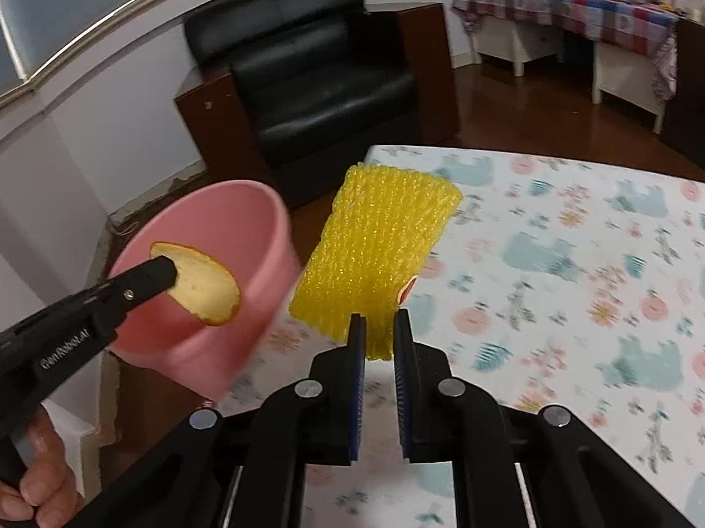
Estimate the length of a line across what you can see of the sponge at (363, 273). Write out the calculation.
Physical span ≈ 7.7 cm
Endpoints: (335, 338), (410, 170)
Span in pixels = √((410 − 335)² + (338 − 170)²) = 184 px
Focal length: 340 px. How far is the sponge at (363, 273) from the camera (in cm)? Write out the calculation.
Distance from the camera = focal length × physical span / span in pixels = 340 × 7.7 / 184 = 14.2 cm
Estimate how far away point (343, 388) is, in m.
0.081
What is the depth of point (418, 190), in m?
0.142
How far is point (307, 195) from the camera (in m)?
1.162
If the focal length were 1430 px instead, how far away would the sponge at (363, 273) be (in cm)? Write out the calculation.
Distance from the camera = focal length × physical span / span in pixels = 1430 × 7.7 / 184 = 59.8 cm
